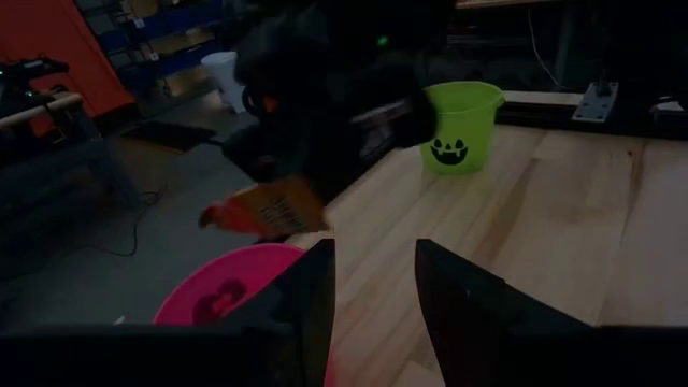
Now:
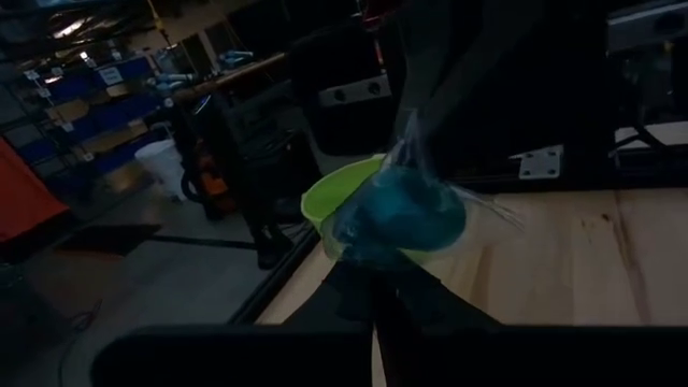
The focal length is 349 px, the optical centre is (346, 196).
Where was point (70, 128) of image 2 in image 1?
[141, 24]
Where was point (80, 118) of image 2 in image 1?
[150, 16]
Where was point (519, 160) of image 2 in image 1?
[575, 107]
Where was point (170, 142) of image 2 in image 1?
[234, 54]
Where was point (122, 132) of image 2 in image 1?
[182, 38]
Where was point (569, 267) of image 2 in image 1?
[592, 177]
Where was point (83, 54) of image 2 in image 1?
out of view
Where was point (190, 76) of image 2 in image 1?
out of view
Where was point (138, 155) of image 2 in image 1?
[203, 61]
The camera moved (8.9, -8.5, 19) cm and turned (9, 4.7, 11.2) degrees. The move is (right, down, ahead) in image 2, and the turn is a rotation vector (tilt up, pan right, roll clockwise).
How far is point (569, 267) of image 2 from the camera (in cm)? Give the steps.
In image 1: (592, 177)
Lens distortion: small
With the camera's turn undone = (592, 177) rotated by (-9, -4.7, -11.2) degrees = (548, 189)
Parallax in y = 189 - 267 = -78 px
Pixels from centre = 189 - 196 = -7 px
Depth = (focal length · move down - pixels from centre · move ahead) / parallax = (349 · (-8.5) - (-7) · 19) / (-78) = (-2966.5 - (-133)) / (-78) = -2833.5 / (-78) = 36.3 cm
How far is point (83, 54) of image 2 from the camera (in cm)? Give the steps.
In image 1: out of view, so can't triangulate
Estimated depth ≈ 434.5 cm
